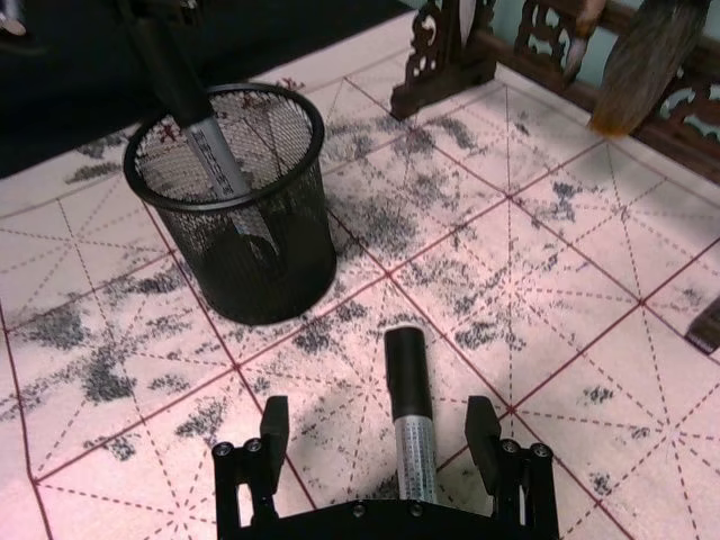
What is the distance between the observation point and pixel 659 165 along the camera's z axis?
30.0cm

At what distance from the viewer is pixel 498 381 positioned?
219 mm

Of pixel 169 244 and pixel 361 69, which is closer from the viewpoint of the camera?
pixel 169 244

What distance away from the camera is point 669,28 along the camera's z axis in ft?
0.609

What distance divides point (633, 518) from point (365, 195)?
224mm

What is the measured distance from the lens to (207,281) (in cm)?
22.3

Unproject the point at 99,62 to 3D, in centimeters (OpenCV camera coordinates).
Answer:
(-23.5, -18.7, 39.1)

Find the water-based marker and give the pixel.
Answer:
(413, 432)

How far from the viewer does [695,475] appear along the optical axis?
0.189 metres

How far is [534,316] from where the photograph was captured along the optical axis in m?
0.239

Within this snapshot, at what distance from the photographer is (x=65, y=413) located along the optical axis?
21.9cm

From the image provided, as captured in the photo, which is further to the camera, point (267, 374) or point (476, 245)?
point (476, 245)

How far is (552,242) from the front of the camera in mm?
267

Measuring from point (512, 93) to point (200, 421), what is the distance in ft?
1.084

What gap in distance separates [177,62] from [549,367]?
0.227 m

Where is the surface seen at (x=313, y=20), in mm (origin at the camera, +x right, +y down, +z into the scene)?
(-49, -256, 448)

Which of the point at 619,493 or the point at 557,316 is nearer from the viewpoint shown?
the point at 619,493

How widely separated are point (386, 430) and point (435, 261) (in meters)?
0.104
